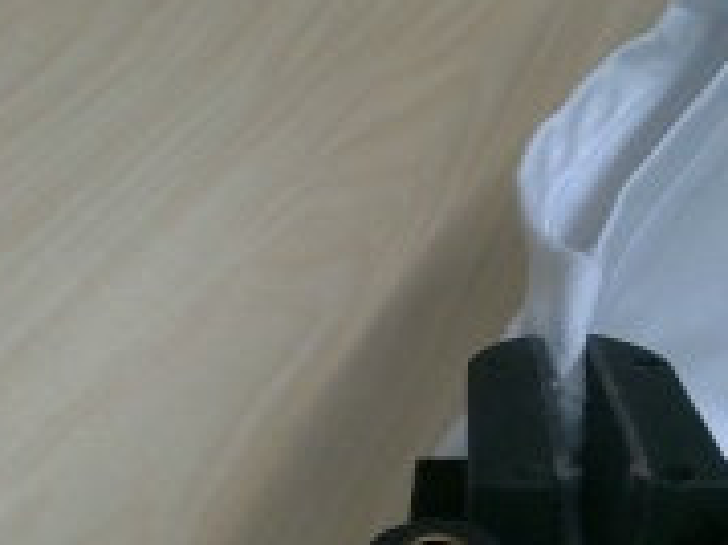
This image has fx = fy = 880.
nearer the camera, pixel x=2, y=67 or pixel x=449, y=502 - Pixel x=449, y=502
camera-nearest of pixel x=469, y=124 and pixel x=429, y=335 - Pixel x=429, y=335
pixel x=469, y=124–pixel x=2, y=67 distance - 0.155 m
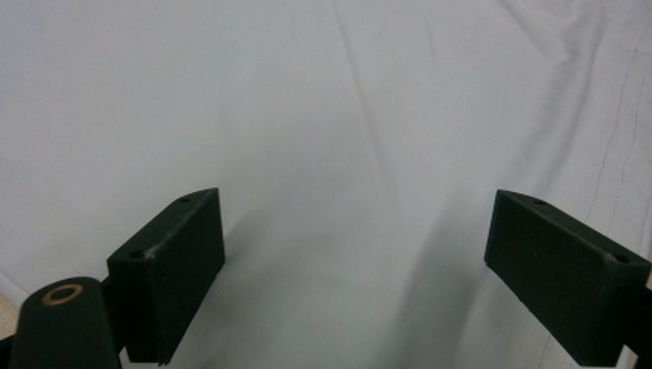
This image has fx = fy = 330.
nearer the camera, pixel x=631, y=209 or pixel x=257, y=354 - Pixel x=257, y=354
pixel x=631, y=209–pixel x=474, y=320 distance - 0.096 m
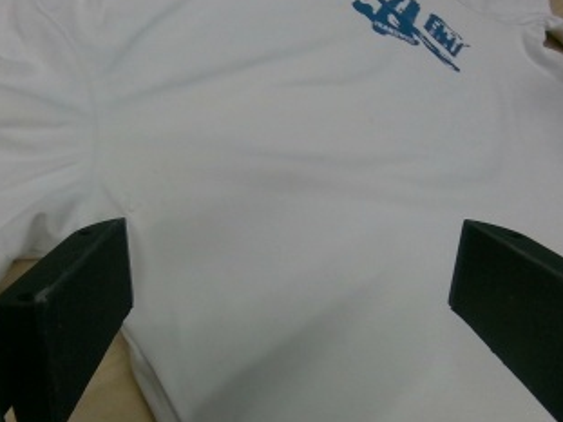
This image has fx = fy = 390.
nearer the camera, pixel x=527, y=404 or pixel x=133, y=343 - Pixel x=133, y=343
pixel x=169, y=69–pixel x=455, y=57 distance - 0.192 m
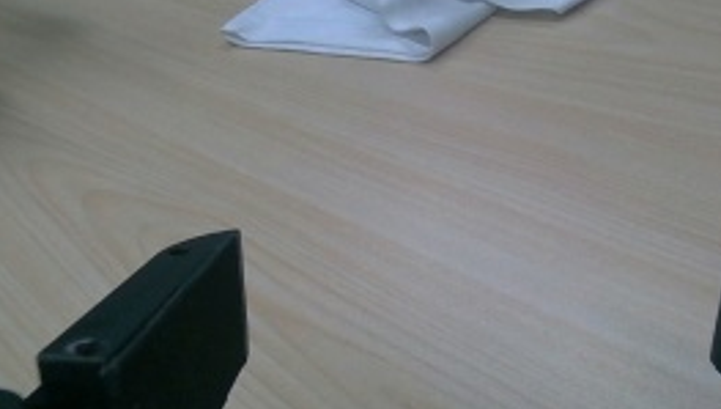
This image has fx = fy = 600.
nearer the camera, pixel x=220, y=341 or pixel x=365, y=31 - Pixel x=220, y=341
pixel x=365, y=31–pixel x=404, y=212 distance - 0.117 m
